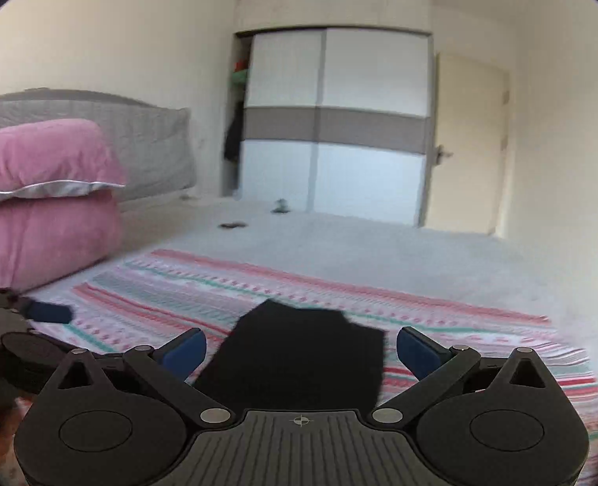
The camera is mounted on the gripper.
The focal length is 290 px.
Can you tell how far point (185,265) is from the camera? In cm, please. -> 71.8 cm
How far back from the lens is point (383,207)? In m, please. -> 2.059 m
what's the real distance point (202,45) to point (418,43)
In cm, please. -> 159.2 cm
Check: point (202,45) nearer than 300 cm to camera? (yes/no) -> Yes
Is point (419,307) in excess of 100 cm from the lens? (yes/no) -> No
